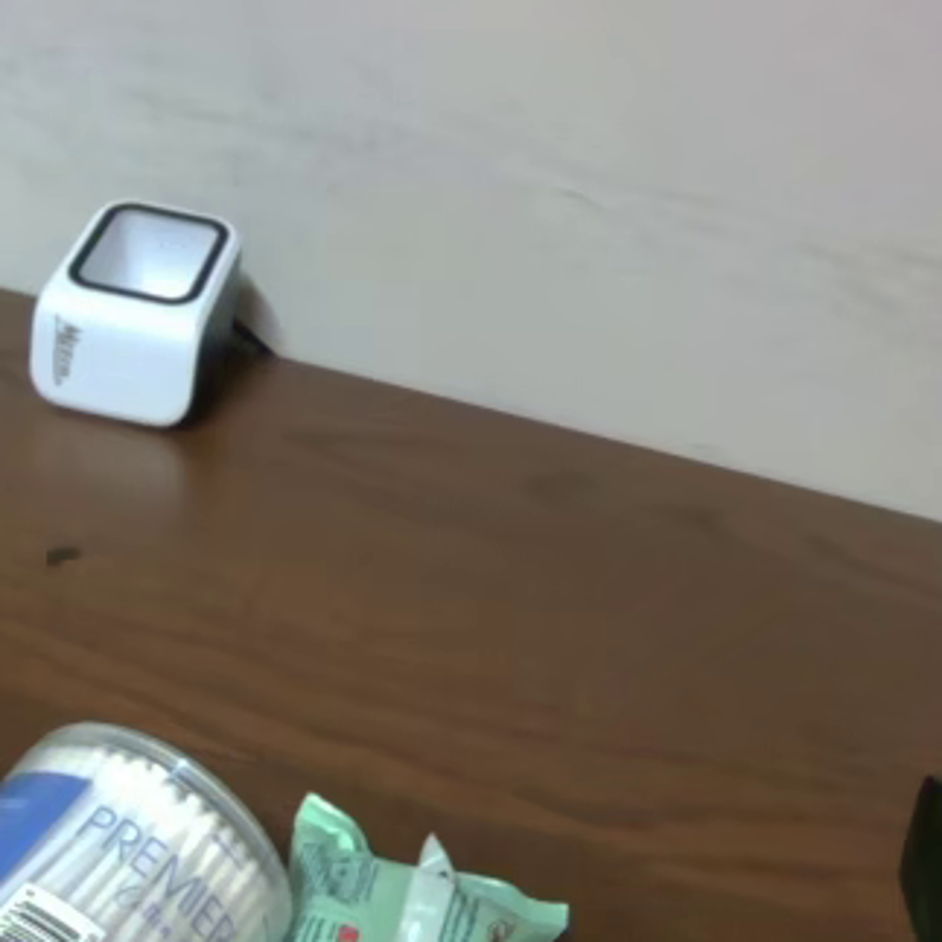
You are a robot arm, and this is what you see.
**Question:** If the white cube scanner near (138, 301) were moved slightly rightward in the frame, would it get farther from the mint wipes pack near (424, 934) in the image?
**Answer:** No

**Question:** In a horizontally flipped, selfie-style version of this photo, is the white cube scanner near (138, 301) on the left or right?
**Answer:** Right

